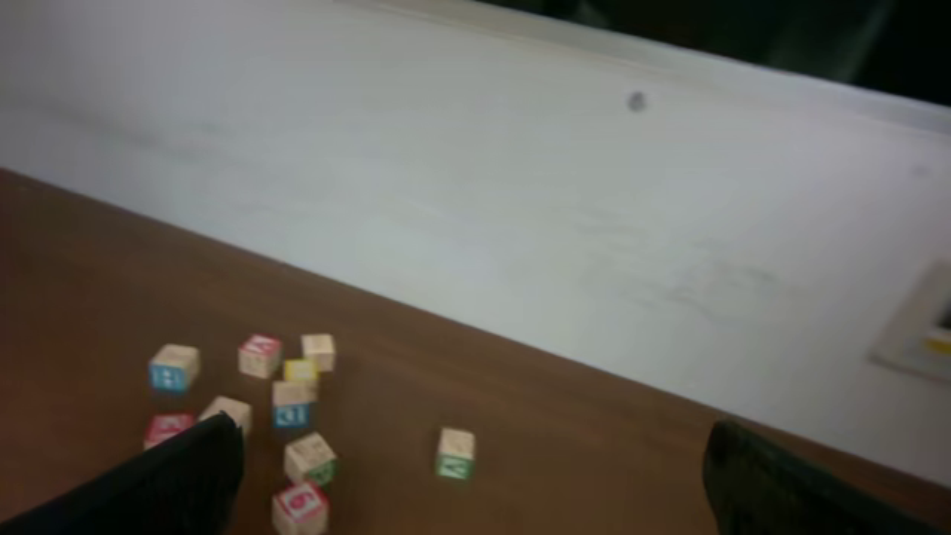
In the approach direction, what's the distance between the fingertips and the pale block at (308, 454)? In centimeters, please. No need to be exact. 22cm
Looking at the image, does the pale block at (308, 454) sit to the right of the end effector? no
